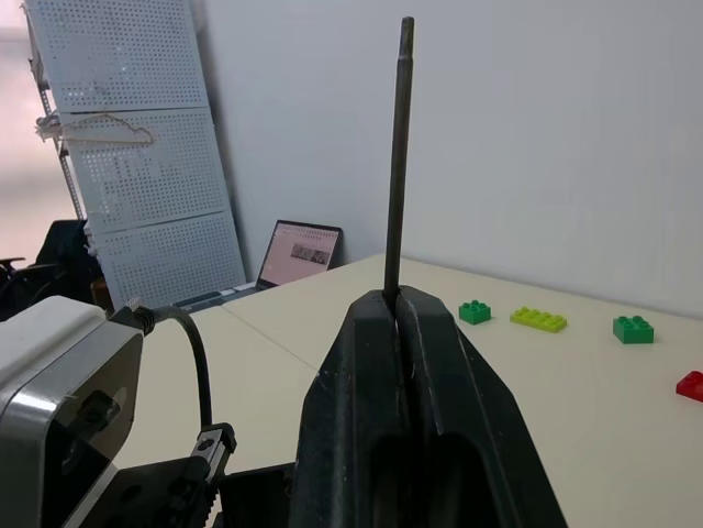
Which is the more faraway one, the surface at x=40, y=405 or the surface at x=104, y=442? surface at x=104, y=442
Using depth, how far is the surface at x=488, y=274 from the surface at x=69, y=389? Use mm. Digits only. 737
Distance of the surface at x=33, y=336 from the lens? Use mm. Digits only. 104
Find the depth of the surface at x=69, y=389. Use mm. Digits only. 96
